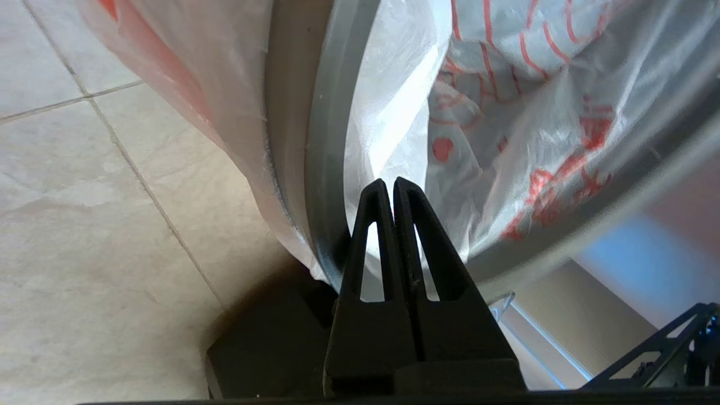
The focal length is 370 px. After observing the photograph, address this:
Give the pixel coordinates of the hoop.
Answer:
(332, 112)

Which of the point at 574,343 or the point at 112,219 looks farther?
the point at 574,343

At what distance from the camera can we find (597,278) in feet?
4.031

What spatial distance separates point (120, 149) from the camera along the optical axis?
13.03 inches

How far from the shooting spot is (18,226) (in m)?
0.330

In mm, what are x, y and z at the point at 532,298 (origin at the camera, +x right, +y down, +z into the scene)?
(560, 294, 1168)

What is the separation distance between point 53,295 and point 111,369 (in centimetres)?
19.0

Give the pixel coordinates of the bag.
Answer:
(506, 112)

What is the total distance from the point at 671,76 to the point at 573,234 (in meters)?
0.095

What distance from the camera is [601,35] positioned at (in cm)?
20.3

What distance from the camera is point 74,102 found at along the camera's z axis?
0.948 ft

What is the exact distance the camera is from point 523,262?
0.201 meters

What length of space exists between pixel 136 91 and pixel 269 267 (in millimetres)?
330

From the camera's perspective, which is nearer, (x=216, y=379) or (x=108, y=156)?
(x=108, y=156)

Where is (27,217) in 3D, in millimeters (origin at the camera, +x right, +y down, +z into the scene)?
(-298, 10, 329)

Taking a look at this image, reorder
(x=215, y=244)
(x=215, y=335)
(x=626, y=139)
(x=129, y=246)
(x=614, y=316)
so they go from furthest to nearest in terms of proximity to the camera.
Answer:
1. (x=614, y=316)
2. (x=215, y=335)
3. (x=215, y=244)
4. (x=129, y=246)
5. (x=626, y=139)

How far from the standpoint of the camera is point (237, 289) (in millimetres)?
562

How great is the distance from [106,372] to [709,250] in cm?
136.1

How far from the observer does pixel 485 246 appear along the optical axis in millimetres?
207
